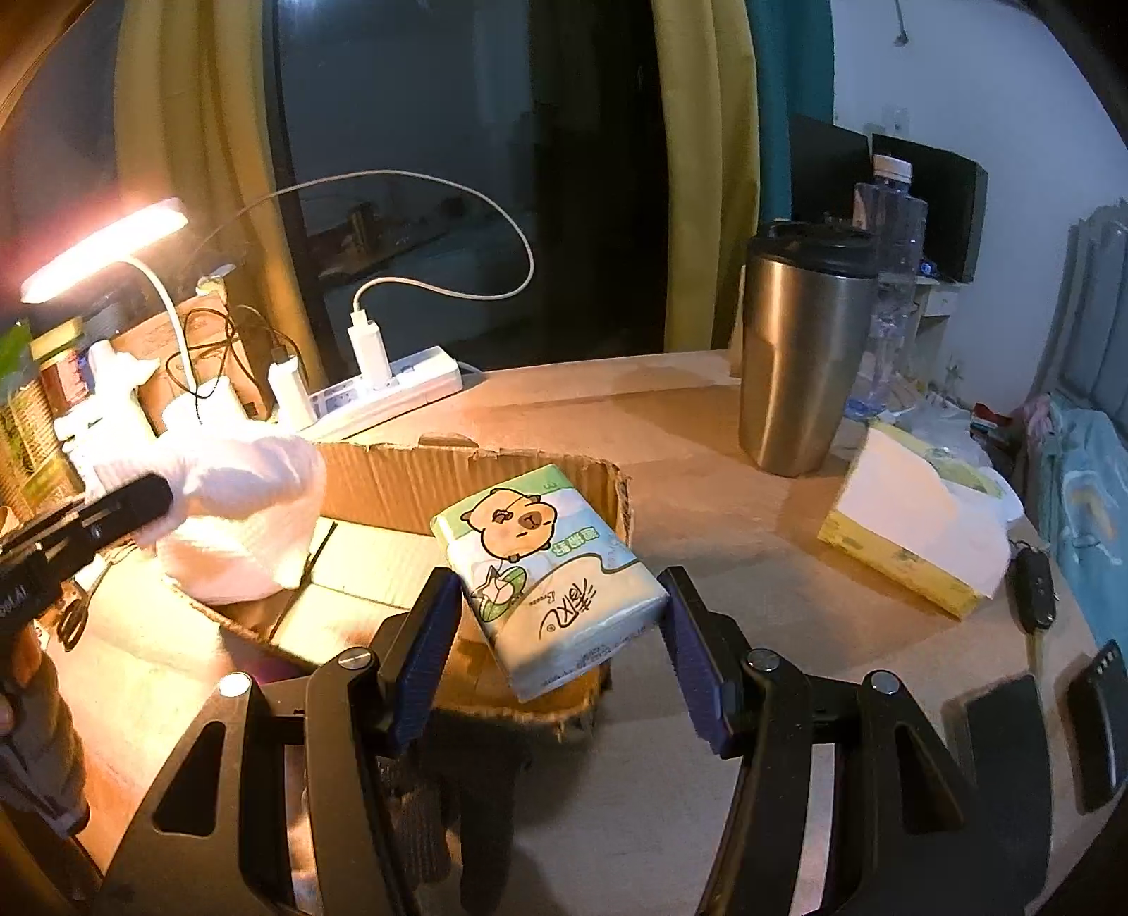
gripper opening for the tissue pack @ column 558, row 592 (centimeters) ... 4.3
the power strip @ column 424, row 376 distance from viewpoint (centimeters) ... 40.0
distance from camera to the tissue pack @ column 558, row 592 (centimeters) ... 10.7
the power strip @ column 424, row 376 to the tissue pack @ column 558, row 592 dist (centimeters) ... 33.9
